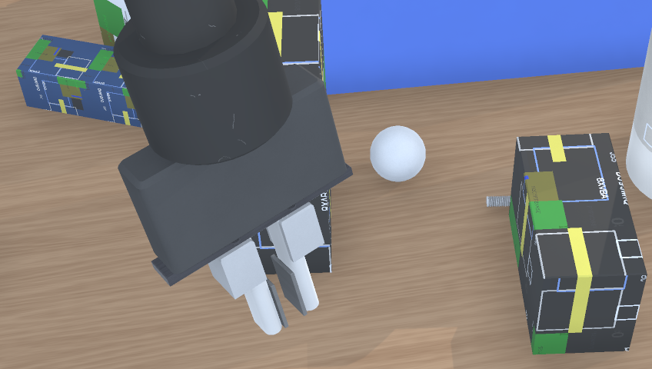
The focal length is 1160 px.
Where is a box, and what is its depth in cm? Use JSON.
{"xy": [574, 244], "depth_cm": 68.4}
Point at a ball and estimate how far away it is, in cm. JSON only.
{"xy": [397, 154], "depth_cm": 80.5}
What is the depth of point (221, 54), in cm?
49.1
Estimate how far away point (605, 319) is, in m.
0.697
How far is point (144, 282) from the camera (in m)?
0.778
